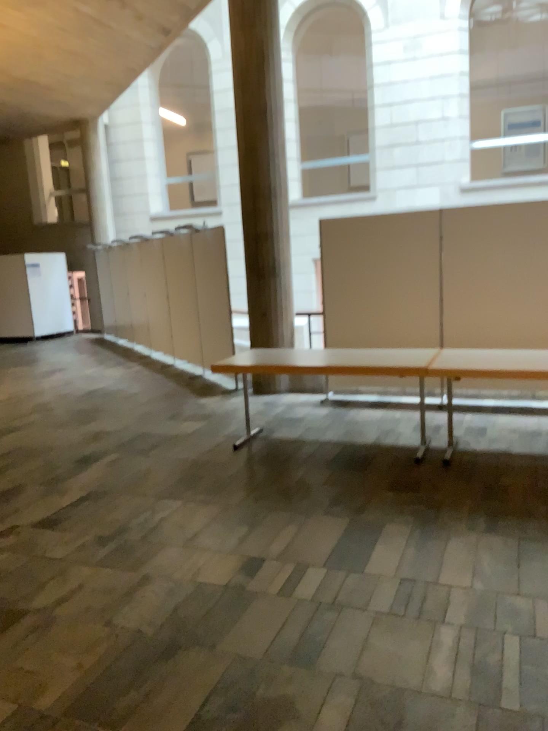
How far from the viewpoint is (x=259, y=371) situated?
475cm

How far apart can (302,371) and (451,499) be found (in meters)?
1.46

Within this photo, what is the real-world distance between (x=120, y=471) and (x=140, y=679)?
244 cm

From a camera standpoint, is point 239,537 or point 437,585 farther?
point 239,537

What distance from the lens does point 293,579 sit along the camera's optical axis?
2.96m

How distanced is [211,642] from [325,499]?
1.55 metres

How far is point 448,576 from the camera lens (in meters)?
2.91

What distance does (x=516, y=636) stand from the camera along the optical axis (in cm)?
244

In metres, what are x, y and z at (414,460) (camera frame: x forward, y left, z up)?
(4.53, -1.02, -0.71)

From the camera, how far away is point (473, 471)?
4223 mm

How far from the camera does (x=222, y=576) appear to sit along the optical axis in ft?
9.89

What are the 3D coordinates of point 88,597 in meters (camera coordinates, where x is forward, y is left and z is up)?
(2.90, 0.88, -1.10)

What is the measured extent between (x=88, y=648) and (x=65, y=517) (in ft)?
4.75

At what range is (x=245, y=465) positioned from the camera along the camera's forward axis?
182 inches

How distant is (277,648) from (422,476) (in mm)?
2039

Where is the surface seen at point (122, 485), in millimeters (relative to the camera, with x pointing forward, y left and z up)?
(4312, 1071, -858)

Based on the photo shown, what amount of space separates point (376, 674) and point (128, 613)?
1.13m

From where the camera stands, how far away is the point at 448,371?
4.32 meters

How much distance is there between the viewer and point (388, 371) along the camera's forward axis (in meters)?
4.48
